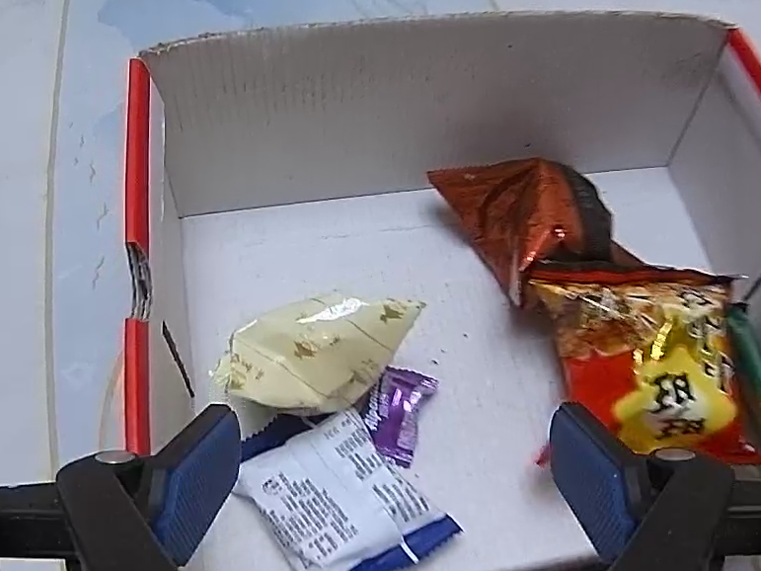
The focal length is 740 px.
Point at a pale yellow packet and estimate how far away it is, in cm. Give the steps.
Location: (315, 350)
Endpoints: (227, 346), (391, 360)
Apparent span = √((391 - 227)² + (360 - 346)²) = 165 px
Actual span ≈ 6.3 cm
Distance = focal length · actual span / apparent span = 740 · 6.3 / 165 = 28.3 cm
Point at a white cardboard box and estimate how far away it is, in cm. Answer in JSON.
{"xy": [414, 99], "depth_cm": 33.1}
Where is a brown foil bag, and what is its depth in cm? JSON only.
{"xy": [526, 211], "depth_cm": 31.4}
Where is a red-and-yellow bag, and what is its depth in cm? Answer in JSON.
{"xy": [659, 364], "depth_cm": 26.7}
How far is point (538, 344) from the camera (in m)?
0.336
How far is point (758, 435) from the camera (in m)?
0.278
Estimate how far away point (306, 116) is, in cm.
32.5
